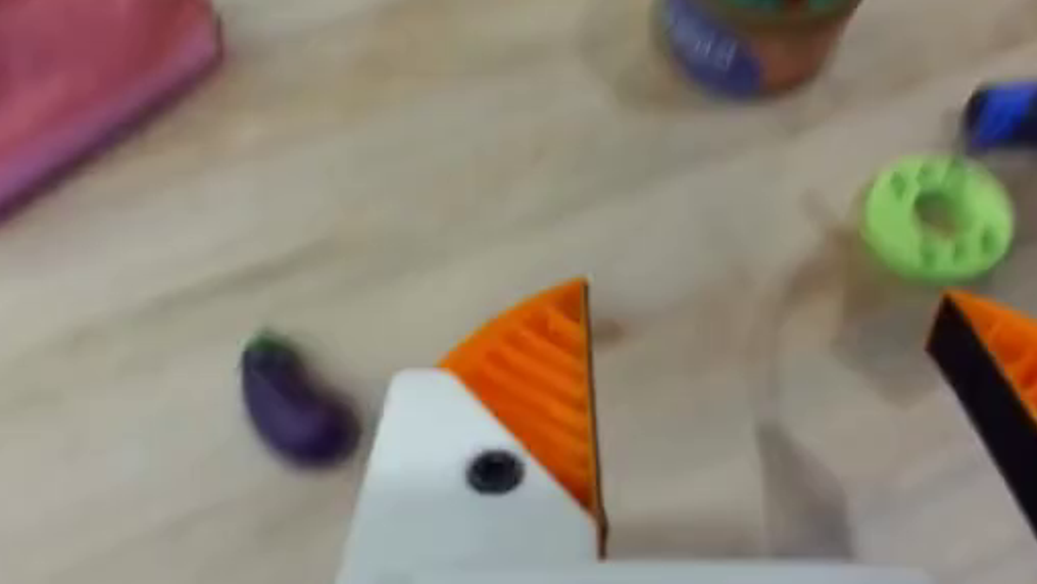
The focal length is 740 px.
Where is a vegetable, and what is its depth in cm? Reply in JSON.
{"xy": [297, 403], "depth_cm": 40.2}
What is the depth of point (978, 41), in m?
0.564
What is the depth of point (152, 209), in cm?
49.5
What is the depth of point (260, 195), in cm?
50.0
